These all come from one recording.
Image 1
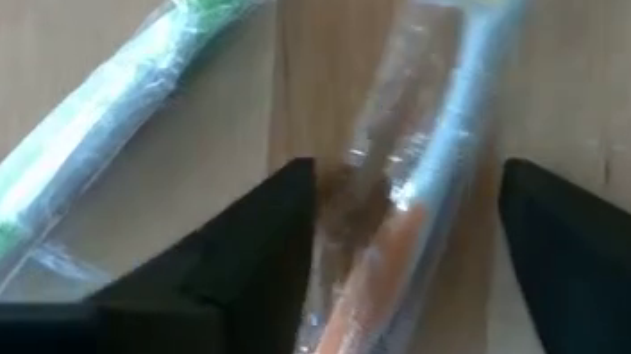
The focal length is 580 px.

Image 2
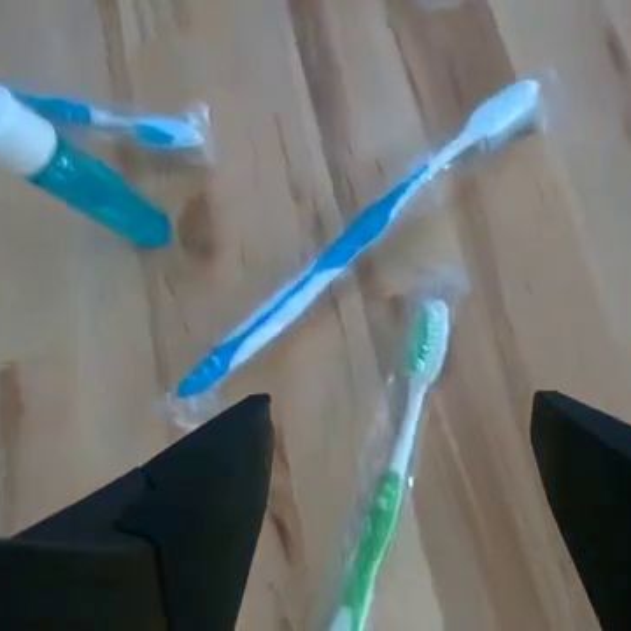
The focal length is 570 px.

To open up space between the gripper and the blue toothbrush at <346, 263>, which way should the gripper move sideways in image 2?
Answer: right
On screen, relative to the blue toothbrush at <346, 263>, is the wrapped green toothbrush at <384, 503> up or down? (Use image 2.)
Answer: down
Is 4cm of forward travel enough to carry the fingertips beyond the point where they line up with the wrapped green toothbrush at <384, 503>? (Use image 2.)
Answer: no
